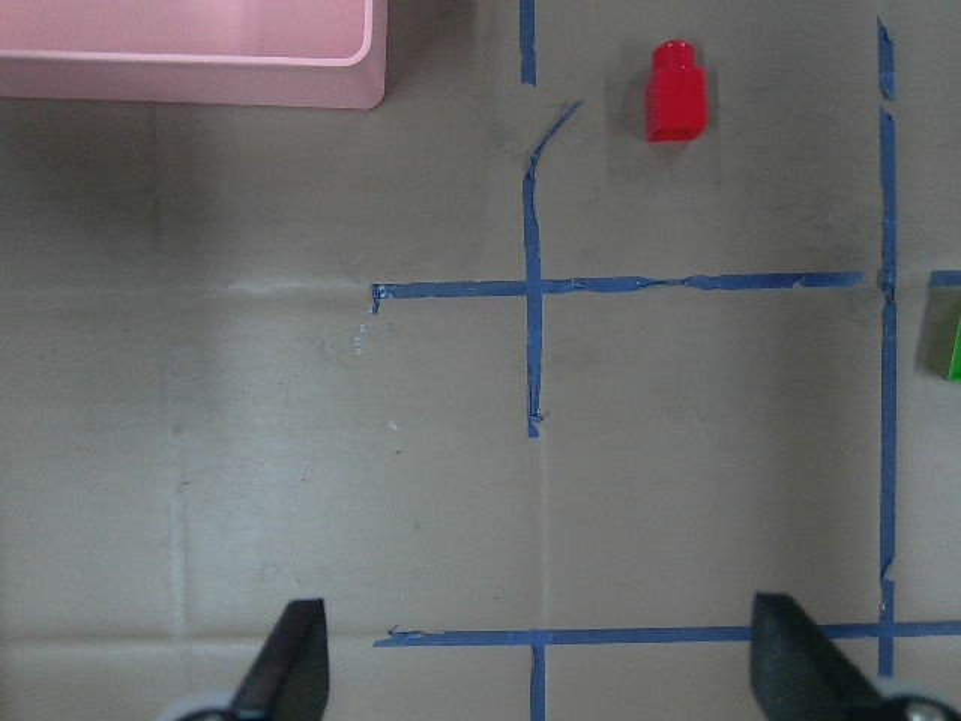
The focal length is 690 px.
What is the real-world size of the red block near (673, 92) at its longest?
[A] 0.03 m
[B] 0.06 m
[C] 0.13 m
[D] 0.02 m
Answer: B
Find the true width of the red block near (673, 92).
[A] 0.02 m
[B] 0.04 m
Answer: B
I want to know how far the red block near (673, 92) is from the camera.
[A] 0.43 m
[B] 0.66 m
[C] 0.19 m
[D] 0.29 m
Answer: A
